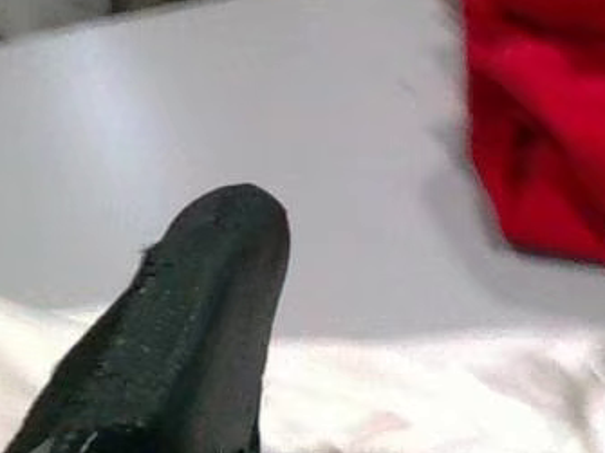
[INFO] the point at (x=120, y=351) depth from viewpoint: 6.8 cm.
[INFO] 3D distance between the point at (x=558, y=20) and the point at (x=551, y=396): 27.2 cm.
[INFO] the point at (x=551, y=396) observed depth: 24.7 cm.
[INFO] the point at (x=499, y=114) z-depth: 36.9 cm.
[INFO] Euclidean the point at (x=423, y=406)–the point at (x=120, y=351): 18.2 cm.
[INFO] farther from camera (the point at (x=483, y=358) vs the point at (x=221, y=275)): The point at (x=483, y=358).
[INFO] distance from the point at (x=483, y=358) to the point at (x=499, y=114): 15.1 cm.
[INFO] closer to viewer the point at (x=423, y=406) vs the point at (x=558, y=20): The point at (x=423, y=406).
